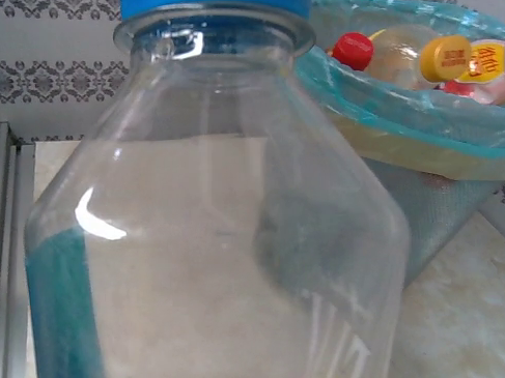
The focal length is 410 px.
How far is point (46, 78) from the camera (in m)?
0.650
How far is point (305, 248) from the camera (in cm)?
6.4
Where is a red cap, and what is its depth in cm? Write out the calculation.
Pixel: (354, 48)
Edge pixels: (338, 41), (370, 59)
Apparent size = √((370 - 338)² + (59 - 41)²) = 37 px
Actual size ≈ 2.9 cm
Distance = focal length × actual size / apparent size = 410 × 2.9 / 37 = 32.1 cm
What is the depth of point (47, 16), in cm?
58.7
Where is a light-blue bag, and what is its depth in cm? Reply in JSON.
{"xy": [439, 133], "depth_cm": 28.7}
